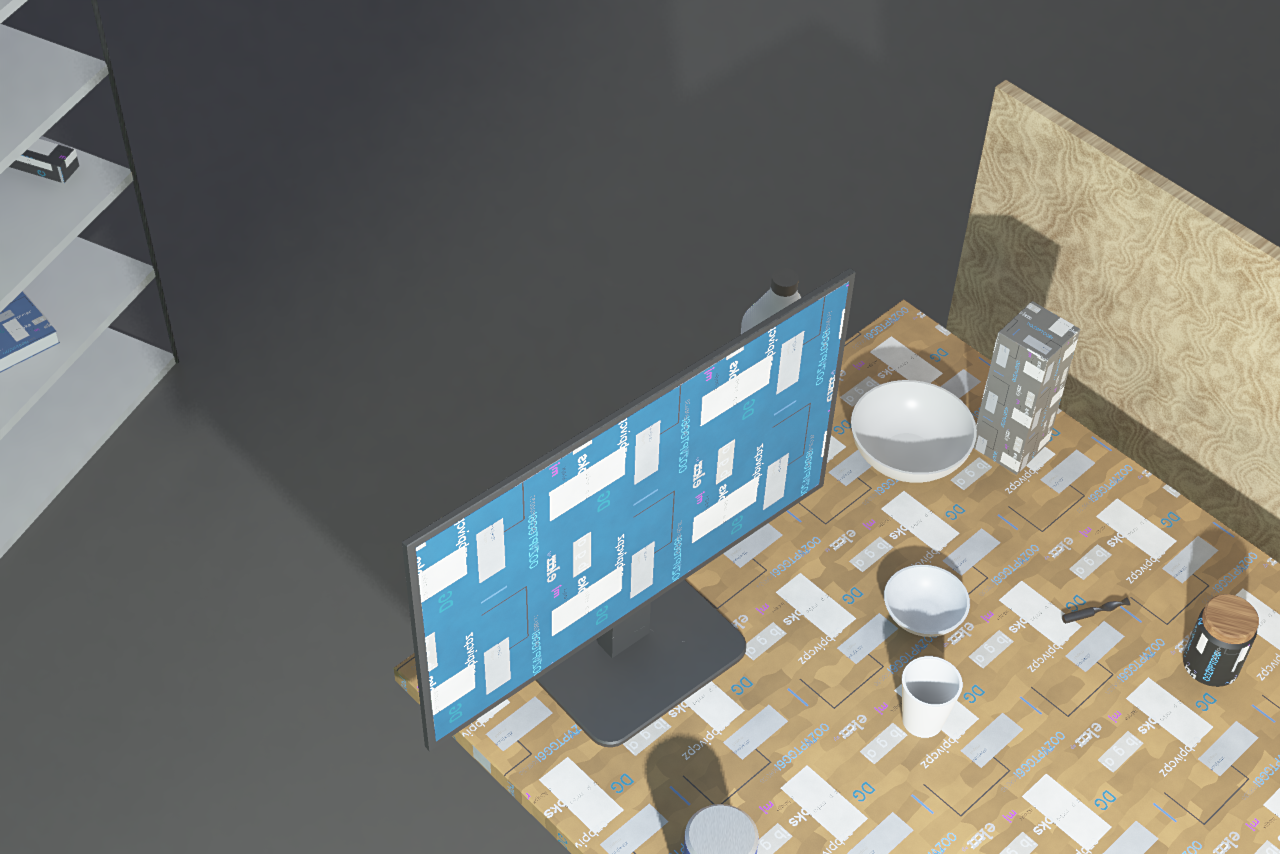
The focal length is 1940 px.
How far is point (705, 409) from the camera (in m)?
1.96
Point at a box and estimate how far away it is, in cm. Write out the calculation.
Location: (1024, 386)
Opposite edges: (988, 377), (1060, 398)
Size in the image = sqrt((1060 - 988)**2 + (398 - 377)**2) = 75 px
Actual size ~ 9.5 cm
Distance from the camera = focal length * actual size / size in the image = 1940 * 9.5 / 75 = 245.7 cm
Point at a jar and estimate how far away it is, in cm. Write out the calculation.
Location: (1221, 640)
Opposite edges: (1202, 682), (1240, 597)
Size in the image = sqrt((1240 - 1202)**2 + (682 - 597)**2) = 93 px
Actual size ~ 10.8 cm
Distance from the camera = focal length * actual size / size in the image = 1940 * 10.8 / 93 = 225.3 cm
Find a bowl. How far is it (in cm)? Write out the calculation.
Location: (913, 430)
Opposite edges: (852, 416), (973, 446)
Size in the image = sqrt((973 - 852)**2 + (446 - 416)**2) = 125 px
Actual size ~ 15.2 cm
Distance from the camera = focal length * actual size / size in the image = 1940 * 15.2 / 125 = 235.9 cm
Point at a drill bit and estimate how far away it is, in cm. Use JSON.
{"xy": [1093, 611], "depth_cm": 224.7}
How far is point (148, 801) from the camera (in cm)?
287.3
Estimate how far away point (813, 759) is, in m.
2.12
